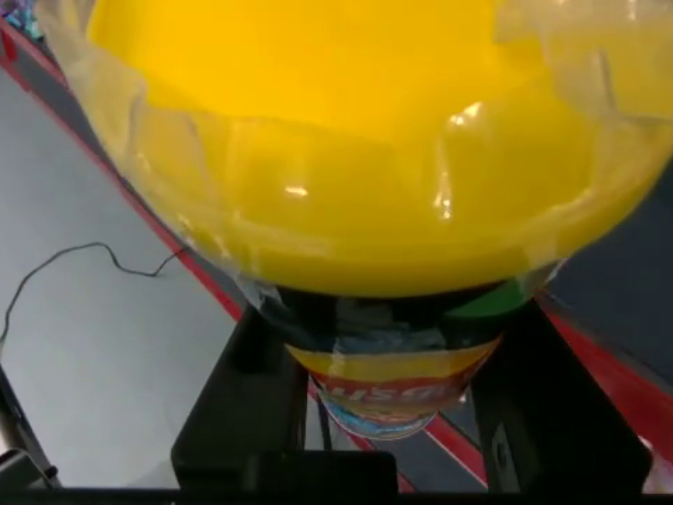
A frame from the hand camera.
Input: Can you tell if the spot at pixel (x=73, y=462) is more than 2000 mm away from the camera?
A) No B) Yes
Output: A) No
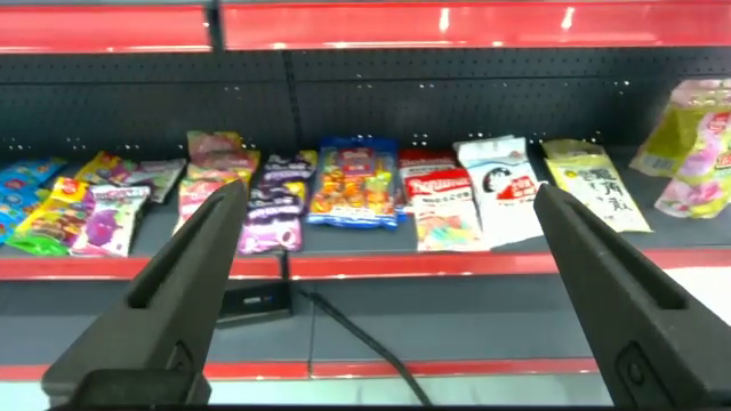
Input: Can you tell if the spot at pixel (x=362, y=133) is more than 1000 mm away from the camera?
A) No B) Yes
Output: A) No
